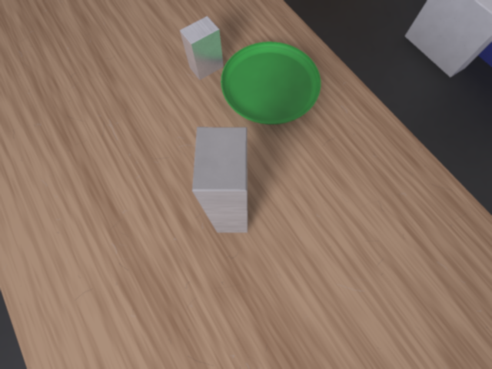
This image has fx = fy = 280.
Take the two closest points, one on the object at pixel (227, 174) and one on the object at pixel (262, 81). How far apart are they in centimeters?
10
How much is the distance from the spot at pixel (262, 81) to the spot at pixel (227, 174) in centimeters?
27
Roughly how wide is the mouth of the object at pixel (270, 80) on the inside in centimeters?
14
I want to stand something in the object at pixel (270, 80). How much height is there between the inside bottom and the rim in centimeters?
1
